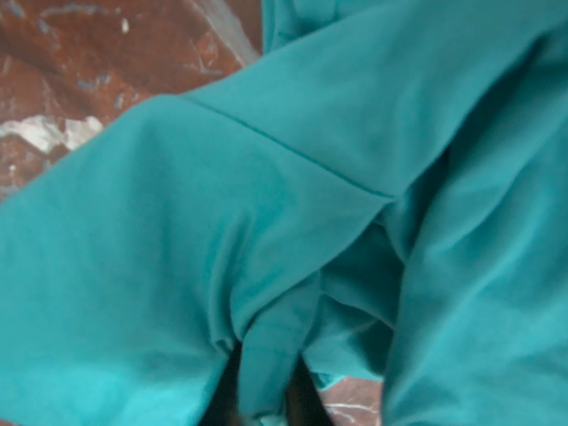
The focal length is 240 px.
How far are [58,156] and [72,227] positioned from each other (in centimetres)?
2.5

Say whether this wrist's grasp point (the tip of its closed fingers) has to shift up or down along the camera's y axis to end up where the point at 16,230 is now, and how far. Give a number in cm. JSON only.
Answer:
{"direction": "up", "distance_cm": 4.5}

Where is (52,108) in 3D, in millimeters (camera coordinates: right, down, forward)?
(-74, -31, 70)

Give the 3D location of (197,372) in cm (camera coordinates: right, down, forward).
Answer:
(-3.2, 5.5, 8.6)

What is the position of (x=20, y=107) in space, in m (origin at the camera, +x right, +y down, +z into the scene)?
(-0.084, -0.031, 0.069)

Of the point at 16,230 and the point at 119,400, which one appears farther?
the point at 119,400

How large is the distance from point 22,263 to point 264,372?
82 mm

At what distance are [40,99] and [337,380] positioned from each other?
0.142 m

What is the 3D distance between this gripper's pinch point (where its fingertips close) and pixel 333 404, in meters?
0.051

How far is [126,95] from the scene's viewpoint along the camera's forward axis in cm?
7.3

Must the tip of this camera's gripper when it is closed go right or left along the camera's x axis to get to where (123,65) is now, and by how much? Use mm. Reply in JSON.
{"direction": "left", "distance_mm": 42}

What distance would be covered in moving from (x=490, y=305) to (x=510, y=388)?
0.102 feet

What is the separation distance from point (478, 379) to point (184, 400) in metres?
0.104

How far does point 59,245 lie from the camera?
6.9 centimetres

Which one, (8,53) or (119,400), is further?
(119,400)

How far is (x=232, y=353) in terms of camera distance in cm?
8.0

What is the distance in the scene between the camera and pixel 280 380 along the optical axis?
0.230 ft

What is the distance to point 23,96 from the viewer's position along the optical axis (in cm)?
6.8

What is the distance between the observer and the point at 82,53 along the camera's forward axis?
0.224ft

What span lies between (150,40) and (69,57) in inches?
1.00

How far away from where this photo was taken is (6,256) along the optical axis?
6.8cm

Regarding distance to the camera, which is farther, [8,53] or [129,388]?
[129,388]

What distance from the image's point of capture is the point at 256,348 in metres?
0.073

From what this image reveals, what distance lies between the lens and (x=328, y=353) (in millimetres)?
90

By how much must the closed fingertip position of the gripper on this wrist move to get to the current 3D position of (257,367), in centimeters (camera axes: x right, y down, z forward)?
(0.0, -0.8, -2.3)
